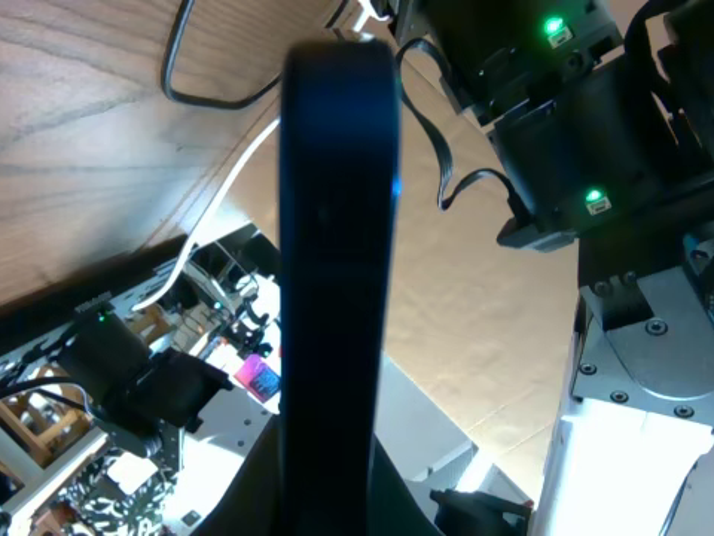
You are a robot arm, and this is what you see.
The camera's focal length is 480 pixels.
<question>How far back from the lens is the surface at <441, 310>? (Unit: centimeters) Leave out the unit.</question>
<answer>91.8</answer>
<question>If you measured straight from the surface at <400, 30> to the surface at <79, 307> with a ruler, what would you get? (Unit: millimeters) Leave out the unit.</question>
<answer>336</answer>
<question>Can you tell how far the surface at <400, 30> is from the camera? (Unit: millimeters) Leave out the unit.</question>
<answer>216</answer>
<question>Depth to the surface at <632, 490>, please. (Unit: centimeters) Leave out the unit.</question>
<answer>23.0</answer>
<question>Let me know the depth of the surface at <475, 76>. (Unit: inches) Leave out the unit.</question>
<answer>7.2</answer>
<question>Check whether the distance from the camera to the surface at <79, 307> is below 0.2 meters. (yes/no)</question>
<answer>No</answer>
